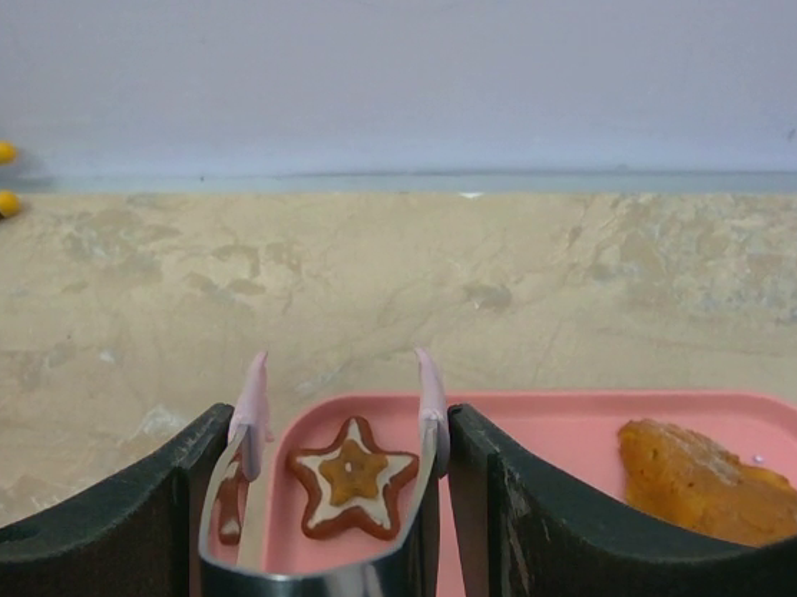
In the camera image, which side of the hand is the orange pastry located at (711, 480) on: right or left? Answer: Right.
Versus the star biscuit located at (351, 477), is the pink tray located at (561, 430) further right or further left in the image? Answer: Right.
